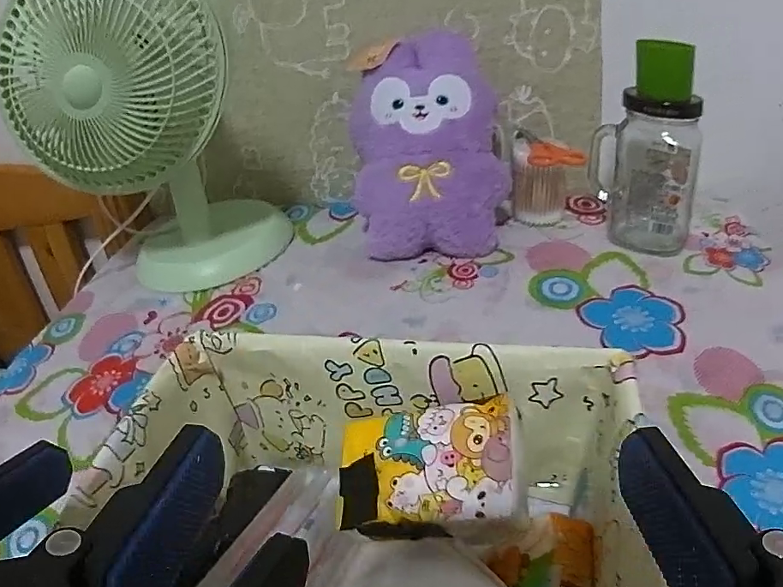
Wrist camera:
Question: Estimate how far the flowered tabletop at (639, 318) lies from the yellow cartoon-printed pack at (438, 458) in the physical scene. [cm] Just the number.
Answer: 24.1

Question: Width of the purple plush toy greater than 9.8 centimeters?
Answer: yes

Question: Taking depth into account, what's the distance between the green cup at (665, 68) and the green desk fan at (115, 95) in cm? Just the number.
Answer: 42.3

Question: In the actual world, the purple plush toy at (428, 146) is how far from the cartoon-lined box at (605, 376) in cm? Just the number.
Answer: 29.3

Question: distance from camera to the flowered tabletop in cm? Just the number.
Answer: 36.6

